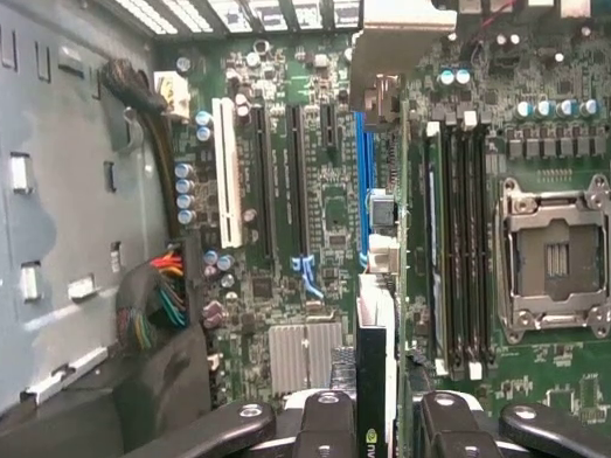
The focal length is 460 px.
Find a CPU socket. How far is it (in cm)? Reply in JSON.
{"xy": [556, 250], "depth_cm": 28.2}
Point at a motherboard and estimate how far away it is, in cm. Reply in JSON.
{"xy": [550, 288], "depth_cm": 28.2}
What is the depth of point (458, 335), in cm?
28.2
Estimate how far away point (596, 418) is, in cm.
29.2
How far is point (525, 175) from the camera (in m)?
0.28
